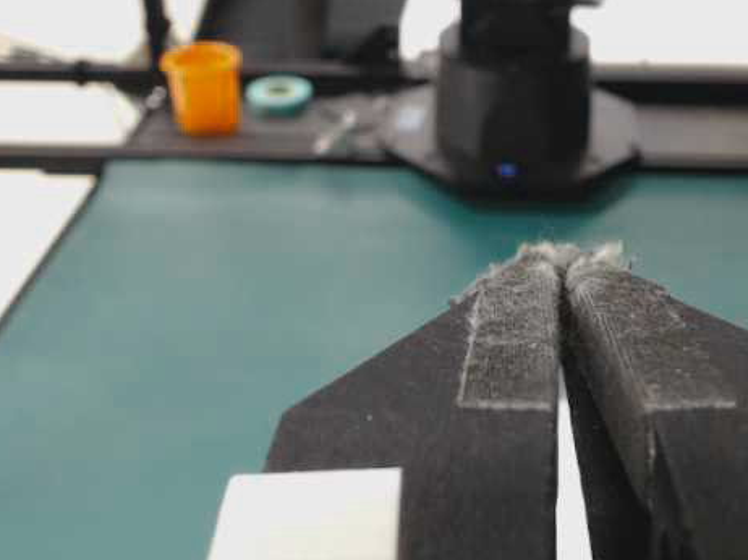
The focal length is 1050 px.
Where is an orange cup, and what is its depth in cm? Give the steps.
Position in the image: (203, 84)
Edge pixels: (169, 89), (240, 89)
Size in the image = 240 − 169 = 71 px
Real size ≈ 5.5 cm
Distance from the camera = focal length × real size ÷ size in the image = 1050 × 5.5 ÷ 71 = 81.3 cm
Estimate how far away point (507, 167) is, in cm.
78.1
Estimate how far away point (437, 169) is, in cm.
77.6
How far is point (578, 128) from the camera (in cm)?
80.0
